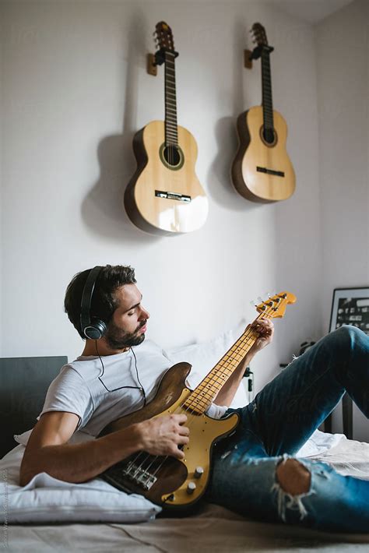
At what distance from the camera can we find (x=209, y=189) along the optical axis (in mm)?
2396

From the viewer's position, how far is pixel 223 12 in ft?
8.30

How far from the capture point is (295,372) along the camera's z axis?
4.19ft

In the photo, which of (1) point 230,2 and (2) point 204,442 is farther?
(1) point 230,2

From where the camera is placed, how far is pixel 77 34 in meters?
2.07

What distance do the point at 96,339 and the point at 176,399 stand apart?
0.95ft

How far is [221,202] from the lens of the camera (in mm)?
2441

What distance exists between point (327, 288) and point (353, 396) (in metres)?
1.64

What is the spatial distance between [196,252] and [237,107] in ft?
2.66

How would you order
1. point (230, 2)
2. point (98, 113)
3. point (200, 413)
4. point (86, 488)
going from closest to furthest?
point (86, 488) → point (200, 413) → point (98, 113) → point (230, 2)

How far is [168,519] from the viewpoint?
1026mm

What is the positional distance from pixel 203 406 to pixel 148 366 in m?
0.25

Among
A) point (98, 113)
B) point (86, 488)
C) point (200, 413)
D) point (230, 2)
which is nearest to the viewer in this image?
point (86, 488)

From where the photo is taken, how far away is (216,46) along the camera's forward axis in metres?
2.50

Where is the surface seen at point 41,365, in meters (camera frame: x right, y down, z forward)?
(-0.52, 0.32, 1.80)

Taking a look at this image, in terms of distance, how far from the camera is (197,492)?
105cm

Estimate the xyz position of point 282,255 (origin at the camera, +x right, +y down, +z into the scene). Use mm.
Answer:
(528, -115, 2660)

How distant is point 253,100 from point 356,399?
6.21 ft

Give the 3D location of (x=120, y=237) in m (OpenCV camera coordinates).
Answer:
(-0.27, -0.17, 2.12)

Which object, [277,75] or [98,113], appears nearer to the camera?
[98,113]

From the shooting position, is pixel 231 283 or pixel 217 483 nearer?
pixel 217 483

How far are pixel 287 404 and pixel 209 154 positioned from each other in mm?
1477

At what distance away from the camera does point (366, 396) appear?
1149 millimetres
